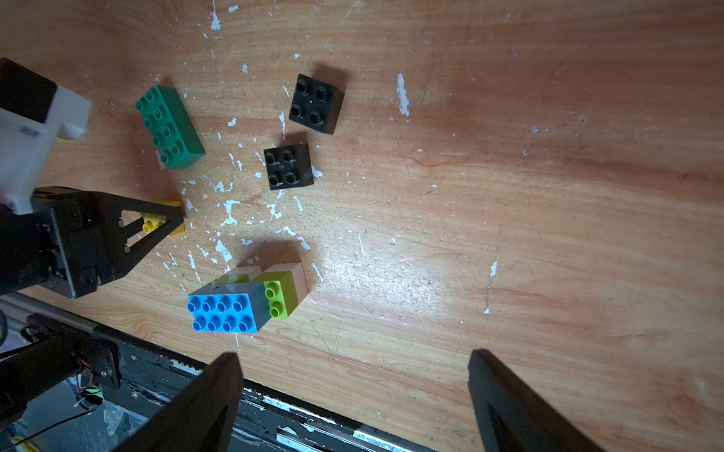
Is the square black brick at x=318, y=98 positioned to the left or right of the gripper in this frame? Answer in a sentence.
Relative to my fingers, the square black brick at x=318, y=98 is on my left.
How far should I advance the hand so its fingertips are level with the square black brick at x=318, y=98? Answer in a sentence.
To be level with the square black brick at x=318, y=98, the gripper must still advance 13.8 centimetres.
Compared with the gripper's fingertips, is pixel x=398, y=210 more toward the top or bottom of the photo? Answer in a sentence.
Pixel x=398, y=210 is closer to the top edge than the gripper's fingertips.
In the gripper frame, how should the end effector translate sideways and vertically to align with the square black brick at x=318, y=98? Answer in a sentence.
The gripper should go 2.8 centimetres to the left and 8.0 centimetres up.
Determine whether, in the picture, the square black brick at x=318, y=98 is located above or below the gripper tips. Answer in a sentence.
In the picture, the square black brick at x=318, y=98 is above the gripper tips.
